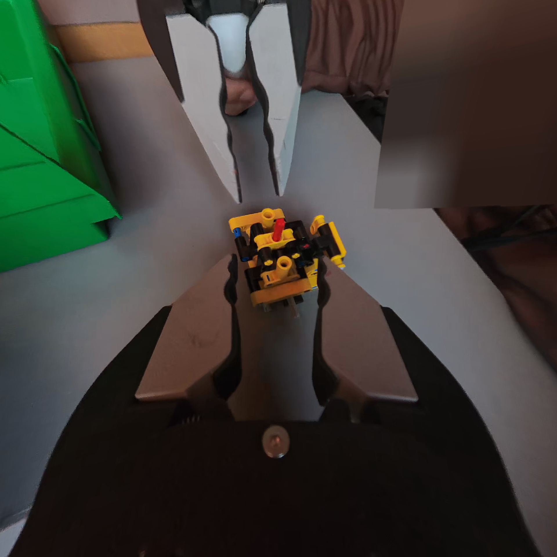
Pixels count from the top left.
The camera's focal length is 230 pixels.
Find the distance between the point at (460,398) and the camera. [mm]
62 millimeters
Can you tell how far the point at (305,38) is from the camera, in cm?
13.8 centimeters
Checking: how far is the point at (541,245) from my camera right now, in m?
0.186 meters
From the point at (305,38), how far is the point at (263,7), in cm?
2.8 centimeters
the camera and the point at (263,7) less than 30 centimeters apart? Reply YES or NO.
YES
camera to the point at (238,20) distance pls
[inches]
5.7 inches
